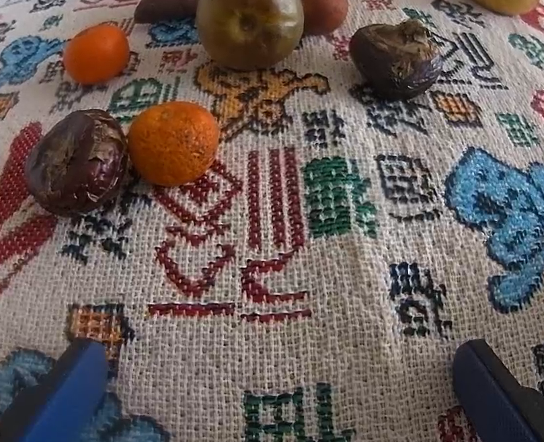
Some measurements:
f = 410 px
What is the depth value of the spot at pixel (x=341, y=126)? ~15.9cm.
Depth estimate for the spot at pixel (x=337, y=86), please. ~17.6cm.
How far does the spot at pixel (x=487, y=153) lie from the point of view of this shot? ~15.3cm.
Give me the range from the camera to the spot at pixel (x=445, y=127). ~16.1cm.
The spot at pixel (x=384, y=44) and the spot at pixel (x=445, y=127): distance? ~4.4cm.
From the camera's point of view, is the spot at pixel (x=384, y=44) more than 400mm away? No.
